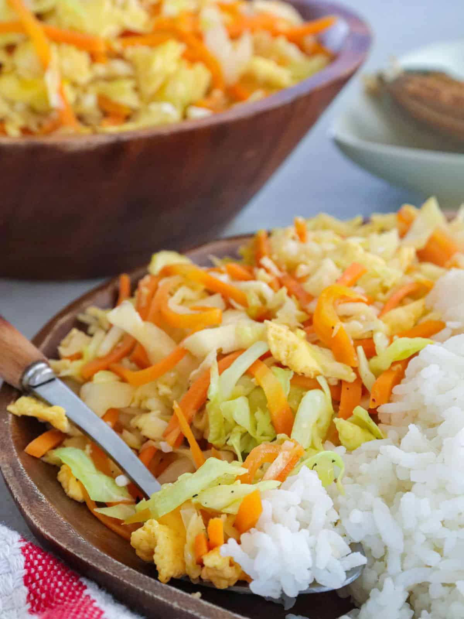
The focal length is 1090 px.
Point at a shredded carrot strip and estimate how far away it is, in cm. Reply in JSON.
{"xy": [195, 400], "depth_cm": 38.0}
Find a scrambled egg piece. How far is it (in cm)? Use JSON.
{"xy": [162, 544], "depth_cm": 33.1}
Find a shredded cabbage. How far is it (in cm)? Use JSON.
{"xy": [191, 486], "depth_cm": 34.1}
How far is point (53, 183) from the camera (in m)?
0.481
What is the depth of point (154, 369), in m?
0.393
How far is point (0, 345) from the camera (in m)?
0.397
